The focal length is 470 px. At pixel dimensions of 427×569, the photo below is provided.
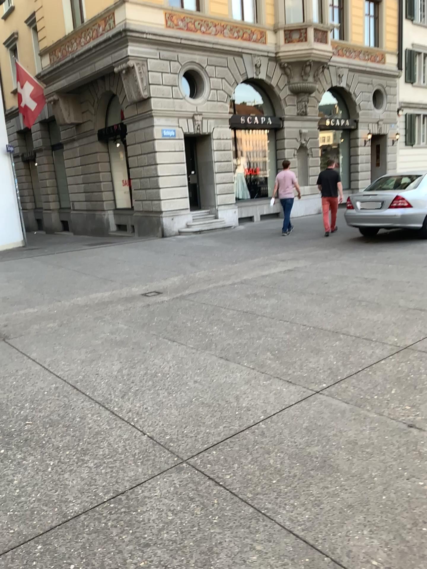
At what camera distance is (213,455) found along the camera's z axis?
2.55 meters

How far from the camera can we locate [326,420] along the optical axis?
9.29 feet

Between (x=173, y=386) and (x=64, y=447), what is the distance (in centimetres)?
94

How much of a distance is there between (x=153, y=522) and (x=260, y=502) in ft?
1.59

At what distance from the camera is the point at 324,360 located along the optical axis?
378cm

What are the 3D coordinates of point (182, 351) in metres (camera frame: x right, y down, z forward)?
(-0.29, 0.61, 4.26)

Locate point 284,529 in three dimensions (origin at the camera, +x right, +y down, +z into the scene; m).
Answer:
(0.29, 1.03, 1.98)

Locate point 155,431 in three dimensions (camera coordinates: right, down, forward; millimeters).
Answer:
(-353, 893, 2855)

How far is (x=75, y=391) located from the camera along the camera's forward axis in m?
3.56

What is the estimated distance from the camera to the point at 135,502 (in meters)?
2.24

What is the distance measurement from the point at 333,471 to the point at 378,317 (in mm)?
2623

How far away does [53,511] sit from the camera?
2.23m

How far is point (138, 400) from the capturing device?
3.31m

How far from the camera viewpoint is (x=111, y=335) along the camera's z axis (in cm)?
488

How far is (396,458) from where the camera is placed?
2.40 metres

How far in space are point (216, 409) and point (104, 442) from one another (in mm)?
730

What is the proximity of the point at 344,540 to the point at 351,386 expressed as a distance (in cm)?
146
